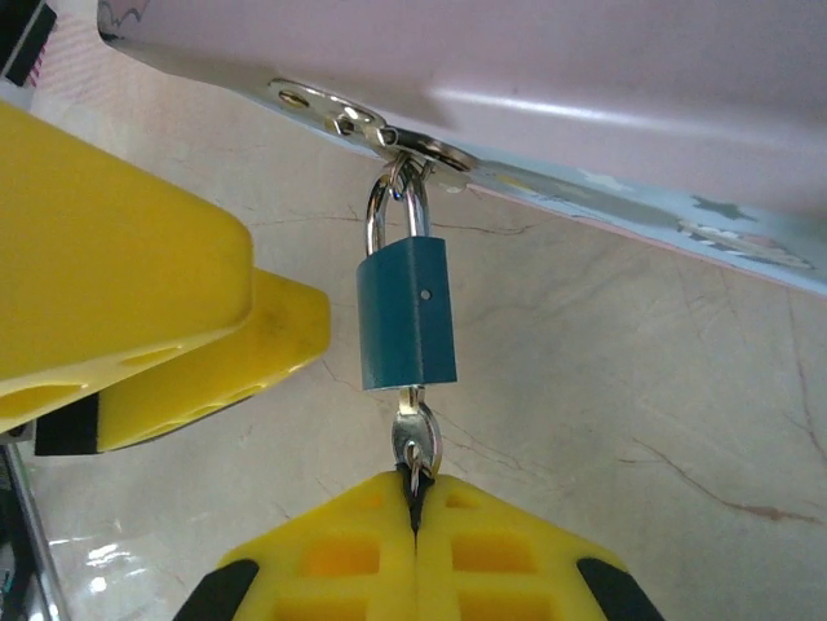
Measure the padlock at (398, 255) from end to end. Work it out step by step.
True size ~ 3.8 cm
Edges: (391, 168), (410, 384)
Size in pixels = sqrt((410 - 391)**2 + (384 - 168)**2) = 217 px
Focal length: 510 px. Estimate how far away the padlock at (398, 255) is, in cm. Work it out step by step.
Depth = focal length * true size / size in pixels = 510 * 3.8 / 217 = 8.9 cm
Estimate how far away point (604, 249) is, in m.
0.109
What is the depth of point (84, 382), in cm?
6.3
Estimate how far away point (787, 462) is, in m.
0.084
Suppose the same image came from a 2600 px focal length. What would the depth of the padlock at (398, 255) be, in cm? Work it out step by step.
Depth = focal length * true size / size in pixels = 2600 * 3.8 / 217 = 45.5 cm
